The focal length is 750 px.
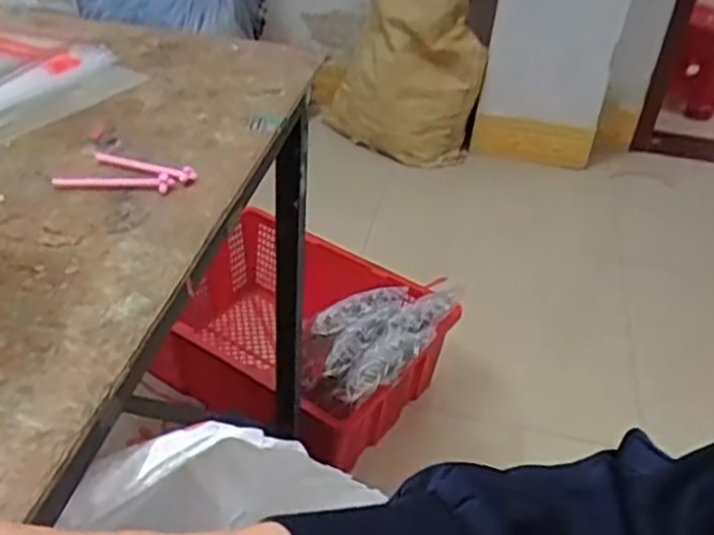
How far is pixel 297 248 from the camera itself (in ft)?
3.076

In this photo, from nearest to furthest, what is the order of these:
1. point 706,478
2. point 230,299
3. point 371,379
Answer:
point 706,478
point 371,379
point 230,299

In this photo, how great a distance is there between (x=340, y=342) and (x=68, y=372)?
73.6 centimetres

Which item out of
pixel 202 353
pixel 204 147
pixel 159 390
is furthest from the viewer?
pixel 159 390

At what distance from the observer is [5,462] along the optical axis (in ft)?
1.183

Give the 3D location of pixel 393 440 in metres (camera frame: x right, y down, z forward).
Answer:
(0.067, 0.312, 1.363)

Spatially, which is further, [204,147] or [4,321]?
[204,147]

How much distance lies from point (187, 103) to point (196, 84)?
4.5 cm

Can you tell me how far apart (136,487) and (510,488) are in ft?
0.683

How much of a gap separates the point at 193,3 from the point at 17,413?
65.61 inches

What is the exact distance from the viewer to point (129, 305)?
0.457 m

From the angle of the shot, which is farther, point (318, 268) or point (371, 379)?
point (318, 268)

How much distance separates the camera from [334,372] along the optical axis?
3.681 ft

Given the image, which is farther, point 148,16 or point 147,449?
point 148,16

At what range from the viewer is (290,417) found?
3.764 ft

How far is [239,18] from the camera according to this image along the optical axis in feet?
6.799

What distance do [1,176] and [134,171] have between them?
0.101 m

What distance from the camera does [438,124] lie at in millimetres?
2248

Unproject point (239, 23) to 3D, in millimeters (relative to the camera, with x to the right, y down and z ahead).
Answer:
(-325, -676, 2084)

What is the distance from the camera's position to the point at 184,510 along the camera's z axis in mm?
442

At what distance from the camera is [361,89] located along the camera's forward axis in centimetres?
220.5

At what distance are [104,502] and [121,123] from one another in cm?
36.2

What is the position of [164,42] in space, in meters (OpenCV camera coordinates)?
(-0.204, -0.239, 0.801)
